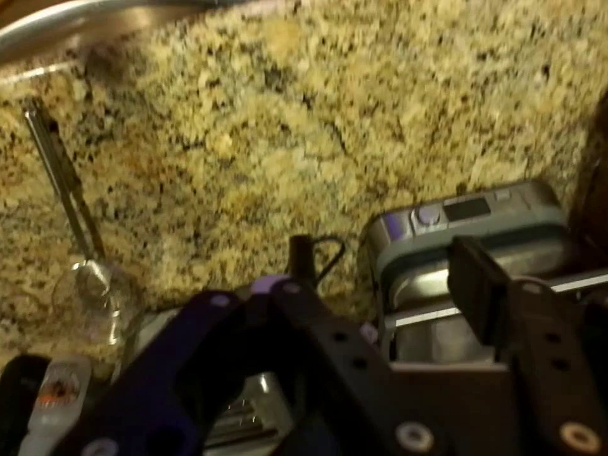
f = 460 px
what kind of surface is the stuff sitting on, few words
speckled tan granite-look countertop
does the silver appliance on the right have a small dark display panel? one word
Yes
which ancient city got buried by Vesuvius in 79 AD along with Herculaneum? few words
Pompeii
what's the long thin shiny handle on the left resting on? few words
the speckled stone countertop
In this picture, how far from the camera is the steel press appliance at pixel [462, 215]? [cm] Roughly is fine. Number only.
69
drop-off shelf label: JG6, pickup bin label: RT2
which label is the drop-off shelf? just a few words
JG6
